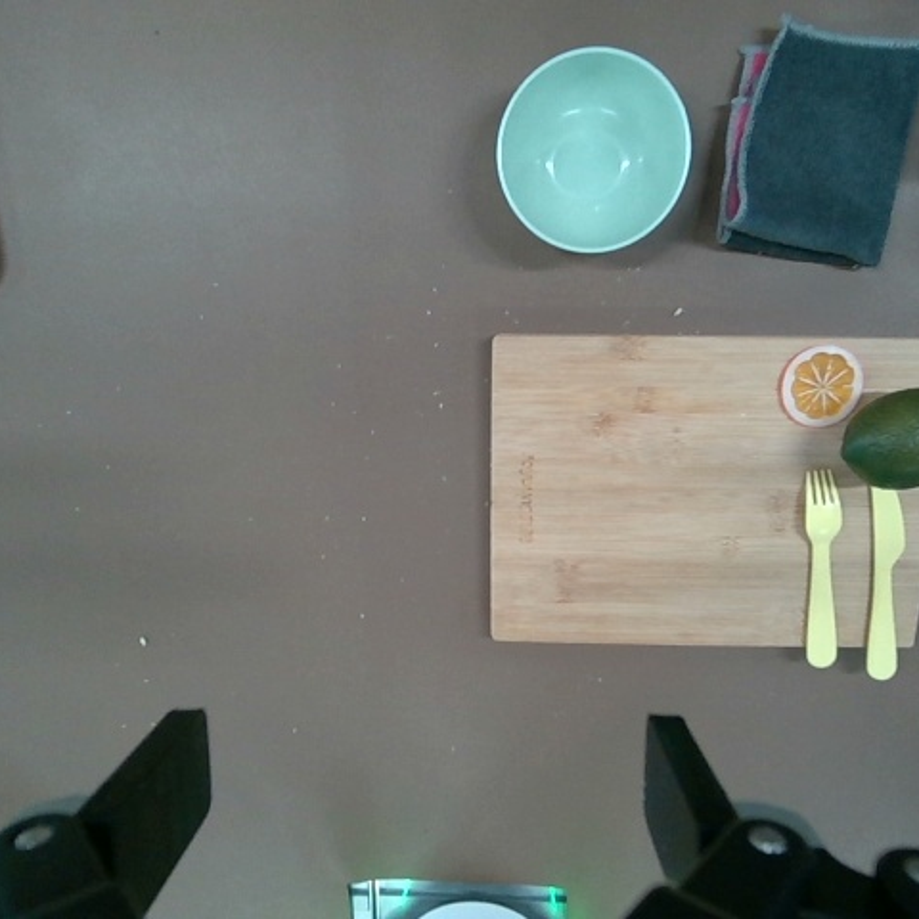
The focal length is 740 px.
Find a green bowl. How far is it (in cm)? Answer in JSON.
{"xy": [596, 134], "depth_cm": 49.0}
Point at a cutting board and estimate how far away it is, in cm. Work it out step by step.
Location: (651, 460)
Endpoints: (490, 489), (868, 492)
Size in pixels = √((868 - 490)² + (492 - 489)²) = 378 px
True size ≈ 27.7 cm
Depth = focal length · true size / size in pixels = 740 · 27.7 / 378 = 54.2 cm
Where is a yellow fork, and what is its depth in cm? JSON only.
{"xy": [826, 517], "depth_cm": 53.6}
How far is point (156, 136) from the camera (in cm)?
52.0
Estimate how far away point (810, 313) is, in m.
0.53
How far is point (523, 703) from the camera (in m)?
0.61
